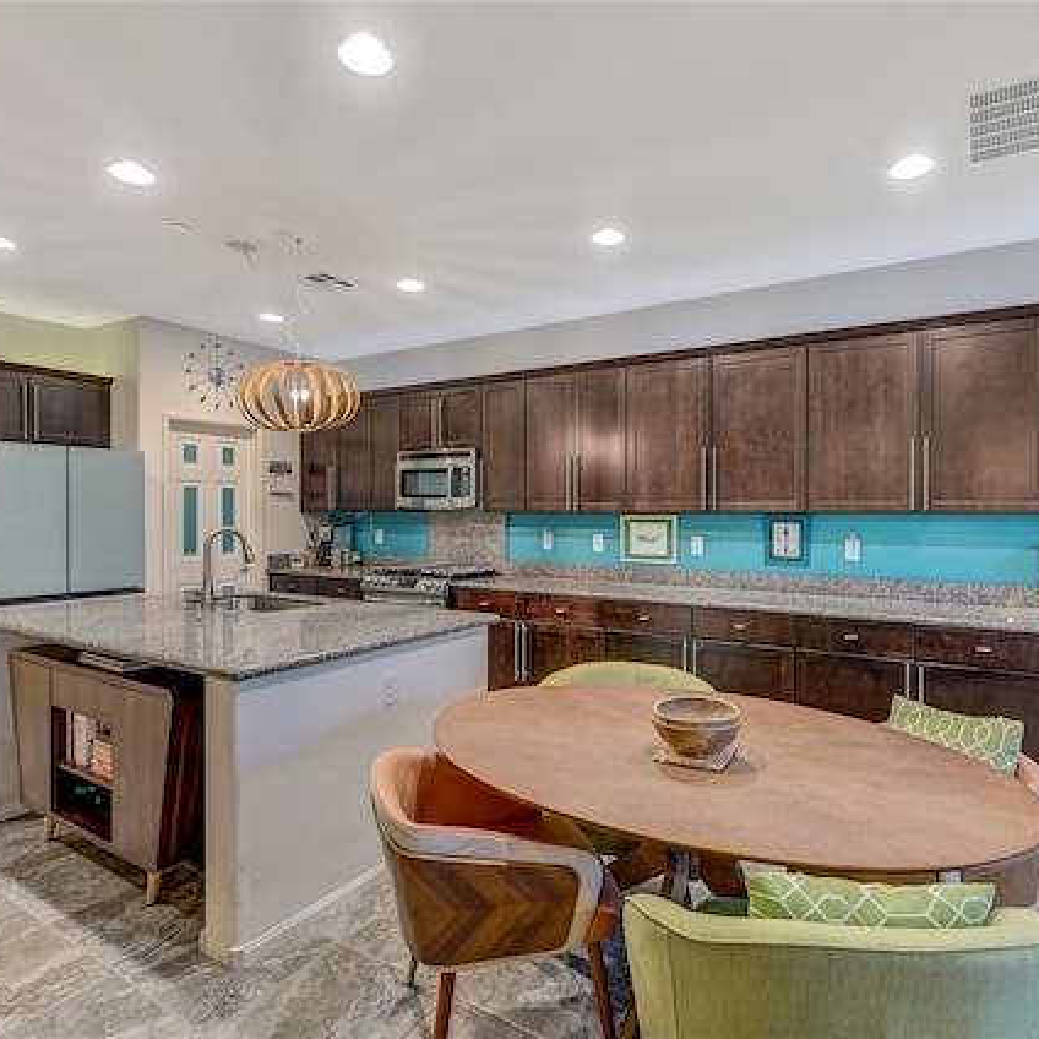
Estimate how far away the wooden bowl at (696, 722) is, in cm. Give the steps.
Endpoints: (653, 725), (741, 725)
Actual span ≈ 20.9 cm
Span in pixels = 741 - 653 = 88 px
Focal length ≈ 720 px
Depth = focal length × actual span / span in pixels = 720 × 20.9 / 88 = 171.0 cm
